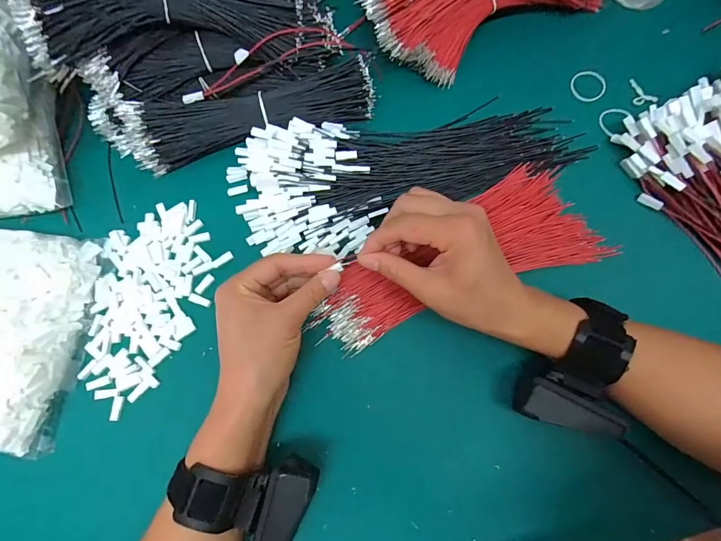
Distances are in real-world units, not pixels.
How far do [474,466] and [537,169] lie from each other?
0.264 m

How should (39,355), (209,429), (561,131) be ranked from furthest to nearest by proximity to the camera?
(561,131)
(39,355)
(209,429)

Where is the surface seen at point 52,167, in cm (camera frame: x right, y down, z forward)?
(-29.5, -9.8, 36.9)

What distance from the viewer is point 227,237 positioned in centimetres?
35.9

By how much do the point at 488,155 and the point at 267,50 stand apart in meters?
0.228

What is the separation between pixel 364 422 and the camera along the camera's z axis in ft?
1.002

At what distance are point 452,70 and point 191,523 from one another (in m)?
0.441

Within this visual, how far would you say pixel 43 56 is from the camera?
0.325m

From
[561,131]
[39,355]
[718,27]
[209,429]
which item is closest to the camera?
[209,429]

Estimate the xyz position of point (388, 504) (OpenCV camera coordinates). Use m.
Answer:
(0.021, 0.177, 0.285)

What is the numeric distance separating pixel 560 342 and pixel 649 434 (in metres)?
0.102

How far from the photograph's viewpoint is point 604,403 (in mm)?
268

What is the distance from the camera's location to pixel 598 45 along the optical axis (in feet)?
1.357

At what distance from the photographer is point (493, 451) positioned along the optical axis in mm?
293

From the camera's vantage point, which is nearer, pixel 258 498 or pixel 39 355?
pixel 258 498

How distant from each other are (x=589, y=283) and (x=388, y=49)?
0.364m

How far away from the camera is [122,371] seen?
323 millimetres

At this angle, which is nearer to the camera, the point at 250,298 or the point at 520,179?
the point at 250,298

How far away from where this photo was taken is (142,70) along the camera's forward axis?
0.360 meters

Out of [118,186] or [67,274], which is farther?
[118,186]

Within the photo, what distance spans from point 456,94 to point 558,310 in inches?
9.73

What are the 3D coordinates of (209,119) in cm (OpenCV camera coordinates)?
(-14.5, -14.5, 37.2)

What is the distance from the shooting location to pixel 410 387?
312 millimetres
